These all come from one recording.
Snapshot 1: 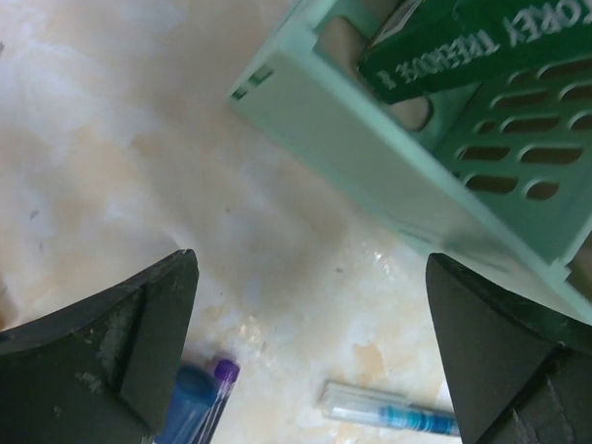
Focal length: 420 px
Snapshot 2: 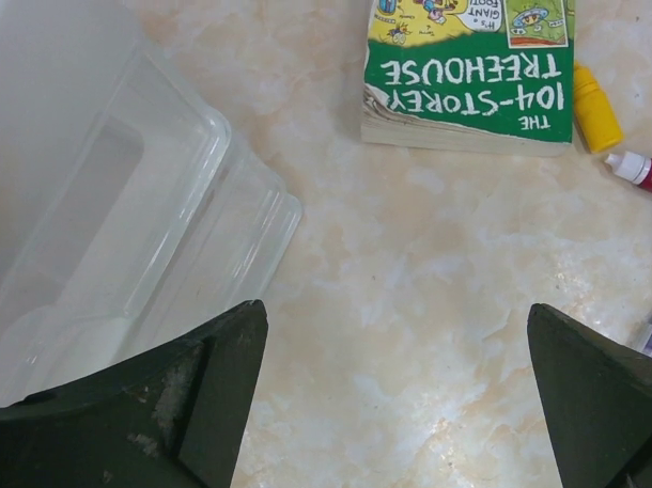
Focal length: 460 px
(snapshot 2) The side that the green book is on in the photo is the right.
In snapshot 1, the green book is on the right.
